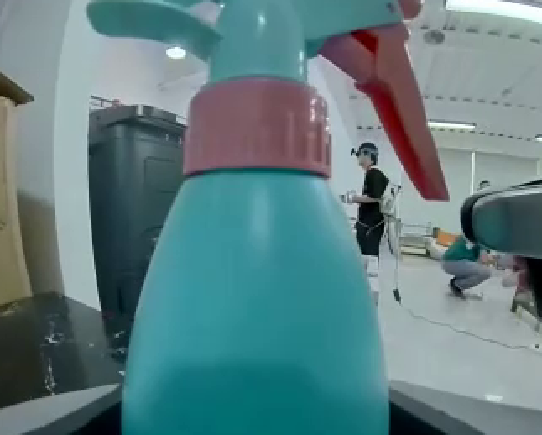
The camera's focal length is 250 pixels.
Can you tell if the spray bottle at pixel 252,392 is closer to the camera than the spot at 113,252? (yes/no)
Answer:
yes
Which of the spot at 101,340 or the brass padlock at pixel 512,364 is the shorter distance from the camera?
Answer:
I don't see any brass padlock in this image.
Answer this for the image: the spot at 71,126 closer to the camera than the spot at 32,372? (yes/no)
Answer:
no
